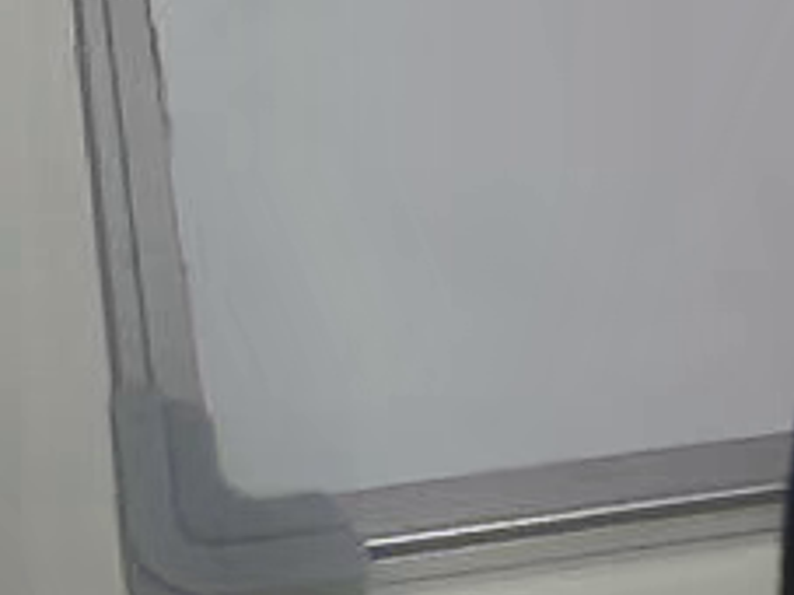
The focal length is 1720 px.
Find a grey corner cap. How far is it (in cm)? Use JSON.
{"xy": [218, 558], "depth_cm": 34.8}
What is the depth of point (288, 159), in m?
0.408
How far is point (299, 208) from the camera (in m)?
0.400
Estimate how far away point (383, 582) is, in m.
0.347
